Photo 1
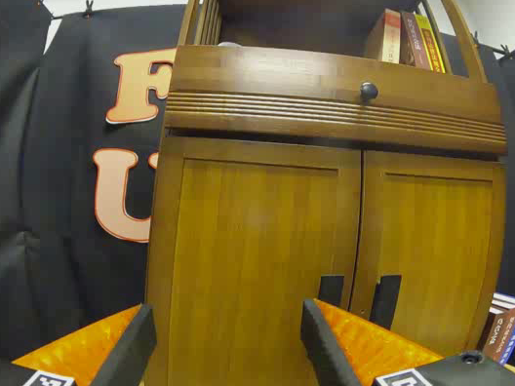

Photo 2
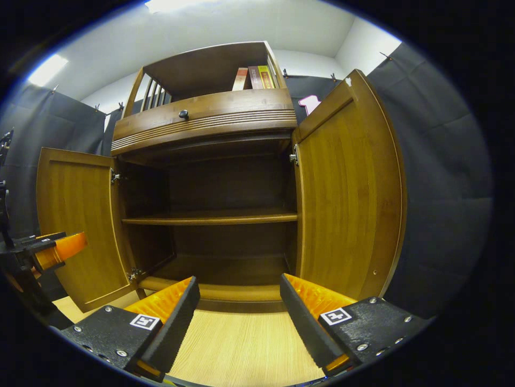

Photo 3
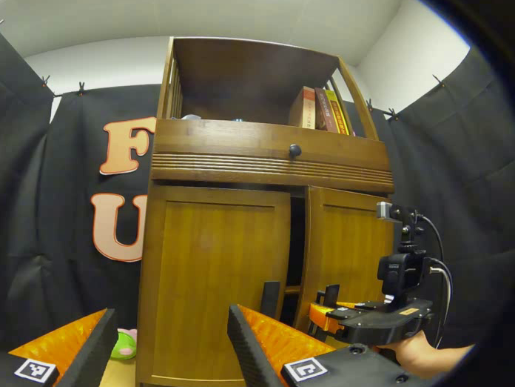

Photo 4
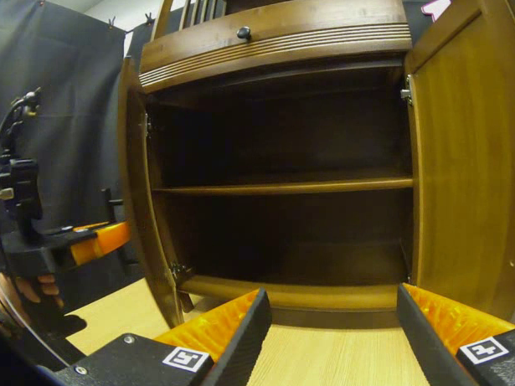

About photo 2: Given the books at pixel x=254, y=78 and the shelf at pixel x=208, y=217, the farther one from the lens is the books.
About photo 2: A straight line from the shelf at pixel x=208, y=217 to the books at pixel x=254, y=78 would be 634 mm long.
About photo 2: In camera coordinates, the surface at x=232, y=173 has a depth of 778 mm.
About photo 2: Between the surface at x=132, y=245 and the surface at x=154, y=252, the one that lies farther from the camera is the surface at x=154, y=252.
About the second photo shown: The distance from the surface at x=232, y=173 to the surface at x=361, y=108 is 680 mm.
